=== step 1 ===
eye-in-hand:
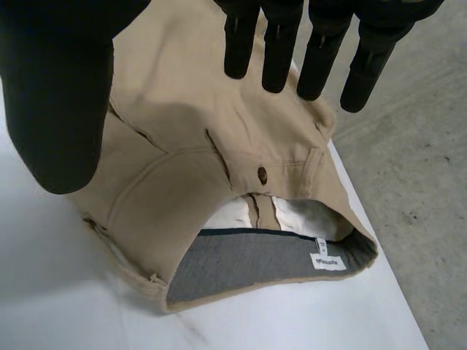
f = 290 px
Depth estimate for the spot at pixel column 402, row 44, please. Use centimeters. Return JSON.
{"estimate_cm": 56.1}
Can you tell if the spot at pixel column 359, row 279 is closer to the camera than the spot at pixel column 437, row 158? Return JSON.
{"estimate": true}
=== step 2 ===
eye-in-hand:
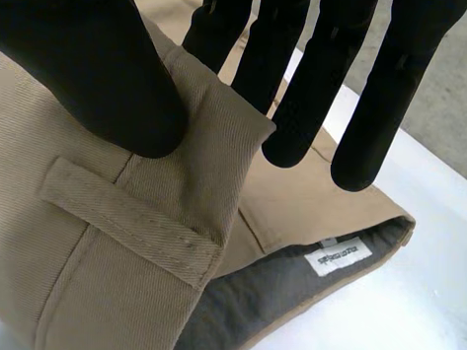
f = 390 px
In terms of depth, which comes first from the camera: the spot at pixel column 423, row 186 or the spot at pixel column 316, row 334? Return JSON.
{"estimate": "spot at pixel column 316, row 334"}
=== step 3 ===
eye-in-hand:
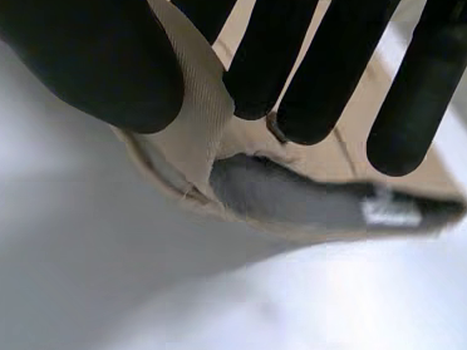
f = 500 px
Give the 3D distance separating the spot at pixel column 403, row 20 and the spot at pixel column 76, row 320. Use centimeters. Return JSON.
{"estimate_cm": 61.7}
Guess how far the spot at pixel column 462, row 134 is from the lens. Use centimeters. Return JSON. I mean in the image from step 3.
{"estimate_cm": 60.8}
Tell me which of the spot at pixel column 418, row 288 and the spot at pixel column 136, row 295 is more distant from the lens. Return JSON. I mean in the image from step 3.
{"estimate": "spot at pixel column 418, row 288"}
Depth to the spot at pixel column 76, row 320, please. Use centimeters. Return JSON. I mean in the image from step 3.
{"estimate_cm": 18.3}
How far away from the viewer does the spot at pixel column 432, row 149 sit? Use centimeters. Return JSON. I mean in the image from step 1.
{"estimate_cm": 51.5}
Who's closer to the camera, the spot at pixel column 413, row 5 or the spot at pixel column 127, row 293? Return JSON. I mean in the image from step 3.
{"estimate": "spot at pixel column 127, row 293"}
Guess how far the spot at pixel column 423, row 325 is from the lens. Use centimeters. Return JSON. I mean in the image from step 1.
{"estimate_cm": 50.2}
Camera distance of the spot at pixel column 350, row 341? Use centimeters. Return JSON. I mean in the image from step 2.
{"estimate_cm": 22.2}
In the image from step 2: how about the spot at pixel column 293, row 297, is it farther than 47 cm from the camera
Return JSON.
{"estimate": false}
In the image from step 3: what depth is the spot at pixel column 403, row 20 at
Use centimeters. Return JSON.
{"estimate_cm": 66.1}
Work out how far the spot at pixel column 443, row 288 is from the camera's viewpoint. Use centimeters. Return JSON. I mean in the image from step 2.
{"estimate_cm": 31.2}
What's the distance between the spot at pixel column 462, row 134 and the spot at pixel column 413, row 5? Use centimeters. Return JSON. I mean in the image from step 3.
{"estimate_cm": 18.7}
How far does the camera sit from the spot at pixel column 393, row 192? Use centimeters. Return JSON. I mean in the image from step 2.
{"estimate_cm": 40.9}
